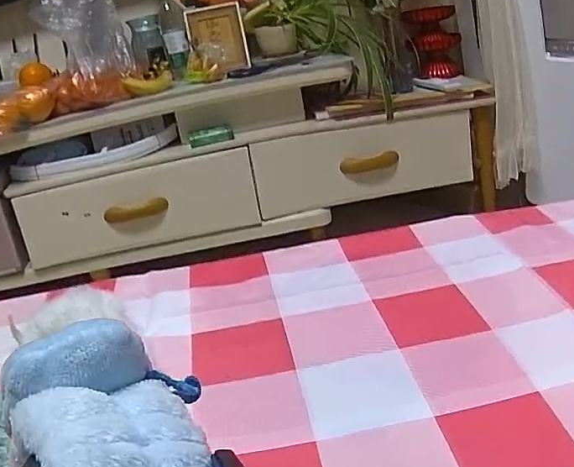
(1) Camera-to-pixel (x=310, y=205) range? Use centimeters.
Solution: About 134 cm.
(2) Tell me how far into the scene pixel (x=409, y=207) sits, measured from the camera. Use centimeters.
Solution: About 146 cm.
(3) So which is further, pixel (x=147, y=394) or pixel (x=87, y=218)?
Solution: Pixel (x=87, y=218).
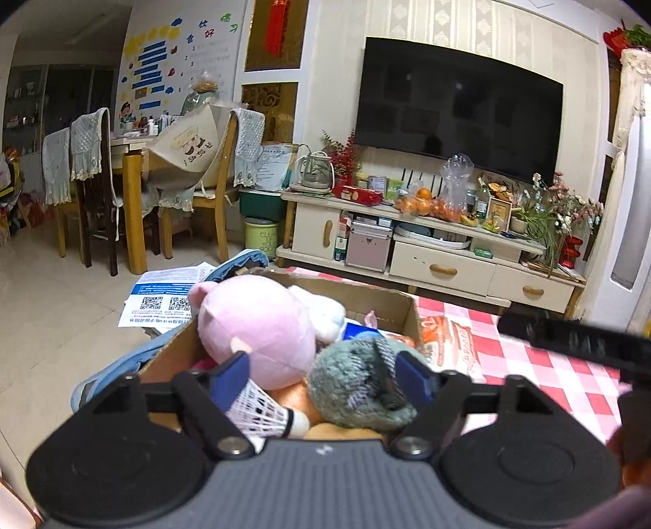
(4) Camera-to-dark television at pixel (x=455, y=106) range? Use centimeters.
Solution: About 125 cm.
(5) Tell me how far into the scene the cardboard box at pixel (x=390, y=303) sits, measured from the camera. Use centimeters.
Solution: About 35 cm.
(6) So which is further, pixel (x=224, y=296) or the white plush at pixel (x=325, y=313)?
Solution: The white plush at pixel (x=325, y=313).
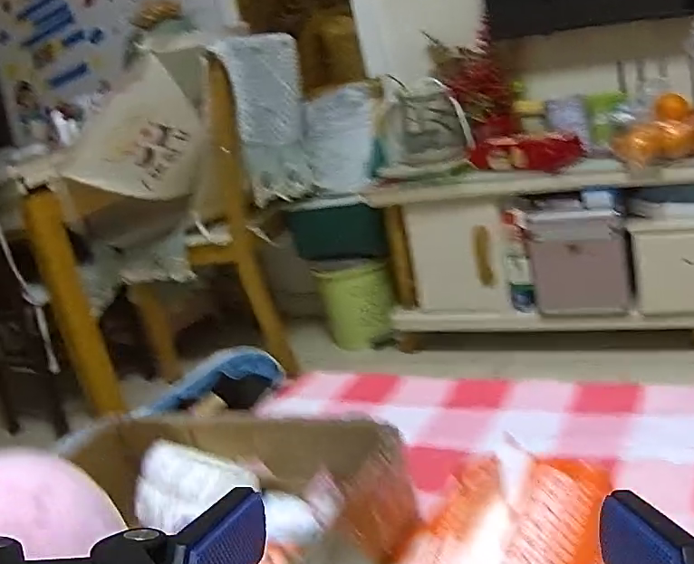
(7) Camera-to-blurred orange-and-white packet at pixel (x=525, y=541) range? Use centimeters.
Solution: About 24 cm.
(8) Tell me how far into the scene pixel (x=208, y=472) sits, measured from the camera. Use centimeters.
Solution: About 33 cm.
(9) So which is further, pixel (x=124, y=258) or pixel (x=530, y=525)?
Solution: Pixel (x=124, y=258).
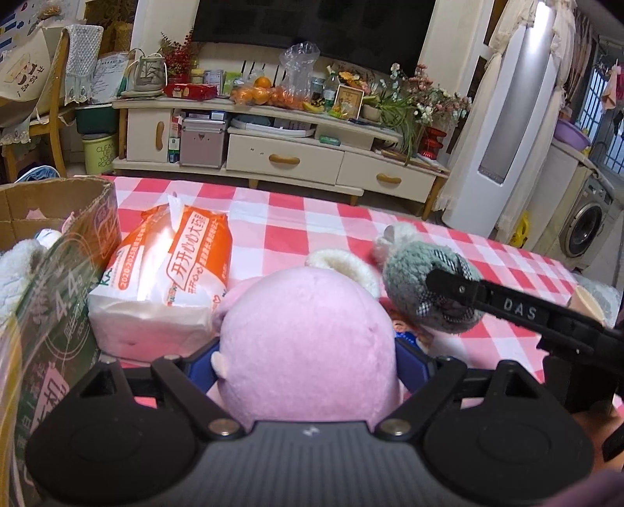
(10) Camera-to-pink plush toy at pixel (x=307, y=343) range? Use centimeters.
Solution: About 10 cm.
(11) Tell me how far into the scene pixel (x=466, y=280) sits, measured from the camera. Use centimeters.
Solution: About 15 cm.
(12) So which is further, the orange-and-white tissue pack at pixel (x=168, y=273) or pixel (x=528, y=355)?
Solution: Pixel (x=528, y=355).
